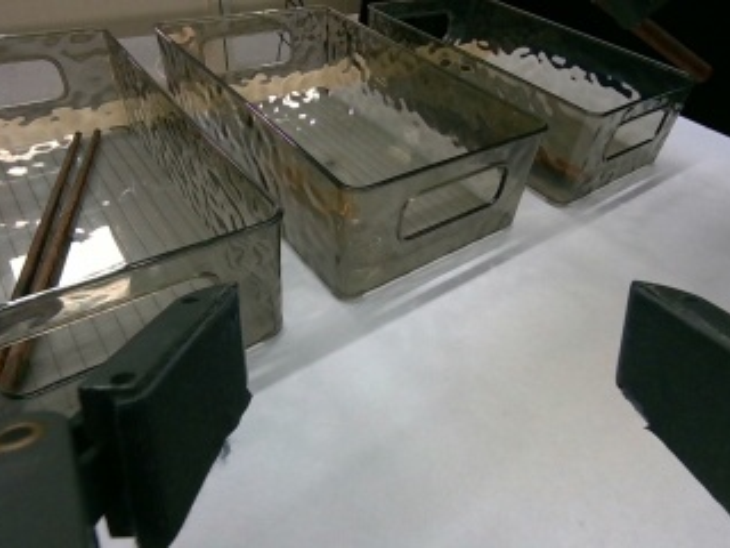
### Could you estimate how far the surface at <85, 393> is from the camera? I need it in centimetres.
The surface at <85, 393> sits about 6.5 centimetres away.

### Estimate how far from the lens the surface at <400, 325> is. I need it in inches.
Somewhere near 10.8 inches.

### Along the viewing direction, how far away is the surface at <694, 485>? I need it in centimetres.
About 21.3 centimetres.

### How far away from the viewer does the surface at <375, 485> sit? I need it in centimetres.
20.7 centimetres or so.

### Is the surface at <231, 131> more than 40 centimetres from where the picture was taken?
No.

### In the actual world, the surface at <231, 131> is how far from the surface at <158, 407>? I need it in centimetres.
28.8 centimetres or so.

